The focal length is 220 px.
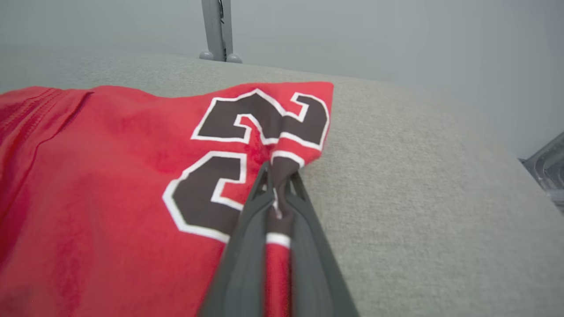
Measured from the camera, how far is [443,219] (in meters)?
0.147

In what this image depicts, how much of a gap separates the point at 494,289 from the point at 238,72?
11.35 inches

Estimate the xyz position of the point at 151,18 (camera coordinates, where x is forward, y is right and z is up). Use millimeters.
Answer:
(490, -303, 322)

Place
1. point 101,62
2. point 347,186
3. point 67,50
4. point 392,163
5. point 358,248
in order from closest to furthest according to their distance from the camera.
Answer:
point 358,248, point 347,186, point 392,163, point 101,62, point 67,50

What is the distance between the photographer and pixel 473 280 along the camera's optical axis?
0.402ft

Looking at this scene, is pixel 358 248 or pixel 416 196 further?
pixel 416 196

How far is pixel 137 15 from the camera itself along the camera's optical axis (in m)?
0.488

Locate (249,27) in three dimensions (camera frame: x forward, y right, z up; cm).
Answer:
(48.9, -7.3, 29.6)

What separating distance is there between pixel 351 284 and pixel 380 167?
0.306ft

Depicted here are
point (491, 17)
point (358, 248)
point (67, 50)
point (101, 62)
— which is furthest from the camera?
point (491, 17)

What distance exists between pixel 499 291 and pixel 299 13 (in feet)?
1.716

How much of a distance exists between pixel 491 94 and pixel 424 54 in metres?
0.226

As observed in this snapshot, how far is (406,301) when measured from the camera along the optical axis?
111mm

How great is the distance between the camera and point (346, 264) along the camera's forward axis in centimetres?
12.0

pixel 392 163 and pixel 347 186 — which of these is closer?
pixel 347 186

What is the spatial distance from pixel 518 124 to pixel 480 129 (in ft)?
1.841

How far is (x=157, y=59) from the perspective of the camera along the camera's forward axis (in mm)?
260

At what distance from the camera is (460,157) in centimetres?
19.5

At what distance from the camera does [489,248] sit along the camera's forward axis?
0.449 feet

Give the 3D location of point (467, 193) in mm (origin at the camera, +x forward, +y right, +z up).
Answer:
(166, 149, -30)

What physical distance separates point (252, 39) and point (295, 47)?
0.105 meters

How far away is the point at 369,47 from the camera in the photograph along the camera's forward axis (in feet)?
1.616

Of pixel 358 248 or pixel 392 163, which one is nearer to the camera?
pixel 358 248
